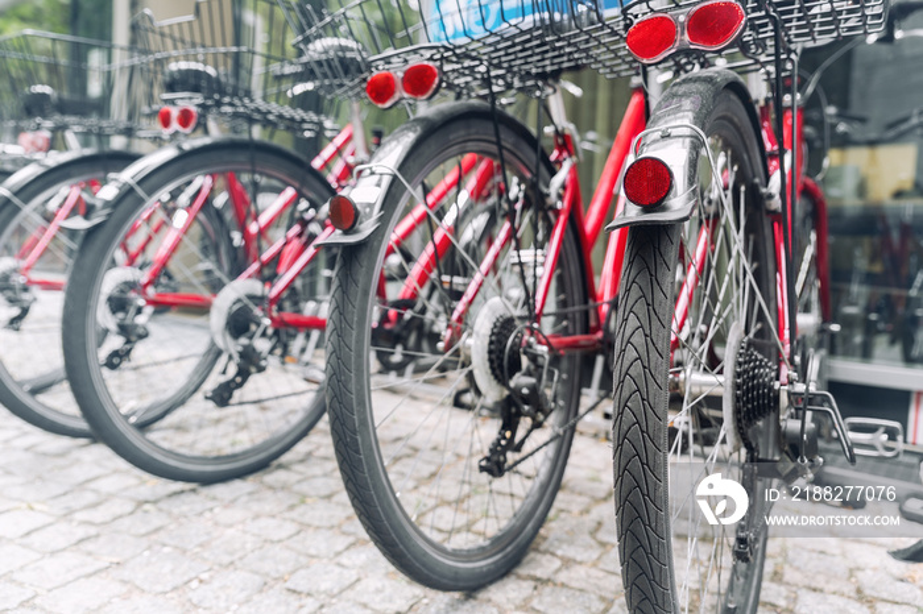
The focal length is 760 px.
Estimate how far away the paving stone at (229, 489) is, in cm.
278.1
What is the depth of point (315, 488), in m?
2.844
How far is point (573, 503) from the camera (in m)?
2.732
